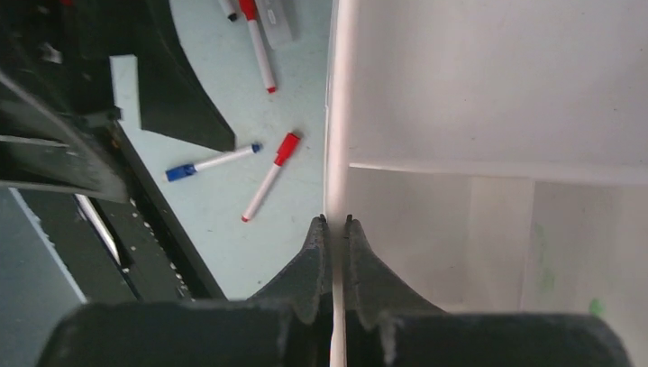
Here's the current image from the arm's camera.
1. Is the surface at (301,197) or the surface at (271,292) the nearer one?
surface at (271,292)
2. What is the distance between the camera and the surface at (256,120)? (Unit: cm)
40.1
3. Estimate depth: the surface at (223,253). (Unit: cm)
42.9
